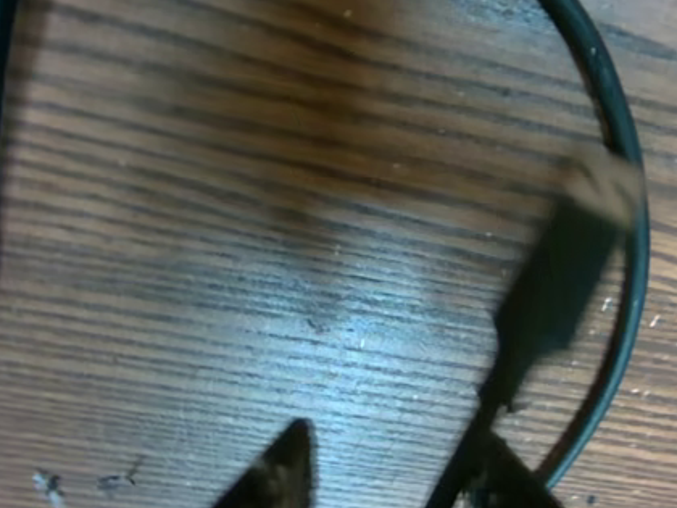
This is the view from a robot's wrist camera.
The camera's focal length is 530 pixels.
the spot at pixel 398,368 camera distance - 118 millimetres
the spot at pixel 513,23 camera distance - 86 millimetres
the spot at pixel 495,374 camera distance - 118 millimetres
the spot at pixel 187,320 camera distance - 115 millimetres
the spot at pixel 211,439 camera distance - 130 millimetres
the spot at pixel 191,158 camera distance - 100 millimetres
